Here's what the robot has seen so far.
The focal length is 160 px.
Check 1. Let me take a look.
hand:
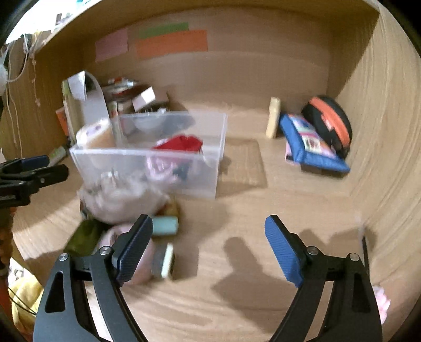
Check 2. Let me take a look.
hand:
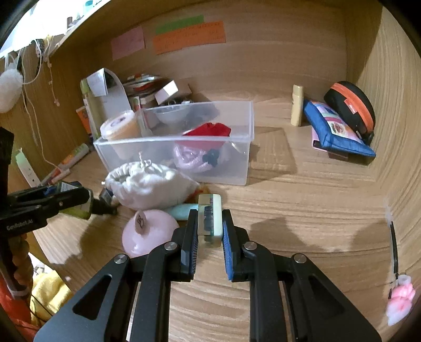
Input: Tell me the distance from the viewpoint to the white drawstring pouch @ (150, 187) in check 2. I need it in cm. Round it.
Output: 15 centimeters
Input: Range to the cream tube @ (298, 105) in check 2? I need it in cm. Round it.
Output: 31 centimeters
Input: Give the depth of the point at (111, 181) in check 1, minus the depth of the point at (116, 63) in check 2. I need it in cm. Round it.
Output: -24 centimeters
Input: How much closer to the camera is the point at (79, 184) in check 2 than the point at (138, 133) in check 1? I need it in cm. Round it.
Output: 18 centimeters
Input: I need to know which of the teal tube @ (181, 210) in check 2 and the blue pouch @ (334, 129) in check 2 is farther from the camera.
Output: The blue pouch
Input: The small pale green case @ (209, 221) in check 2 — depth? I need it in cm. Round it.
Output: 10 centimeters
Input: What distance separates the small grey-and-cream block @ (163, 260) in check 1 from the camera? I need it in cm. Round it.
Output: 13 centimeters
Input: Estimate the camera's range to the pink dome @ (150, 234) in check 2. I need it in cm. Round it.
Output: 13 centimeters
